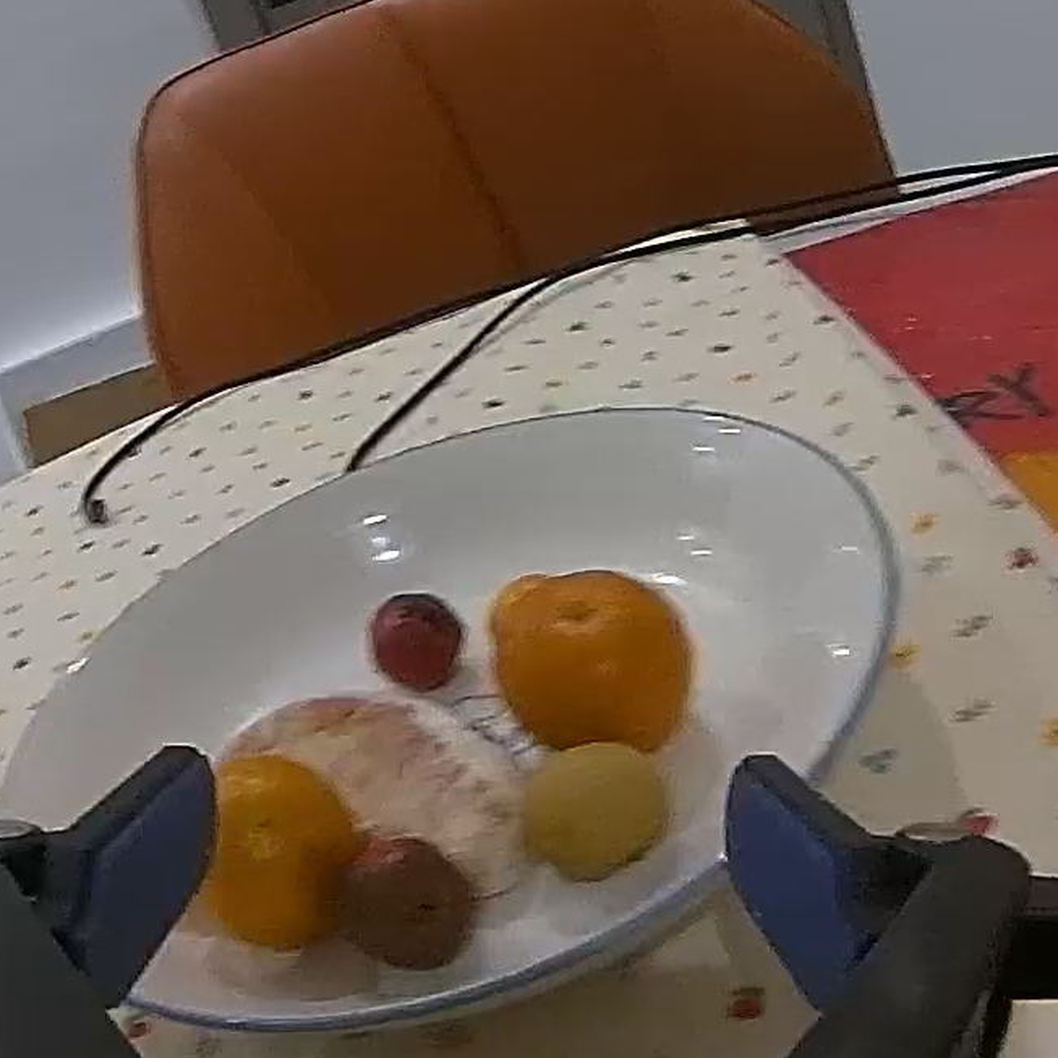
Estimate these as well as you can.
A robot computes the horizontal offset from the green-yellow round fruit at pixel (595, 806) to the dark red fruit at pixel (415, 639) in image pixels, with x increasing rightward. Is that offset positive or negative?
Negative.
If the dark red fruit at pixel (415, 639) had been mistakenly moved to exactly where the green-yellow round fruit at pixel (595, 806) is, which way would it need to go back in the image, right or left?
Left.
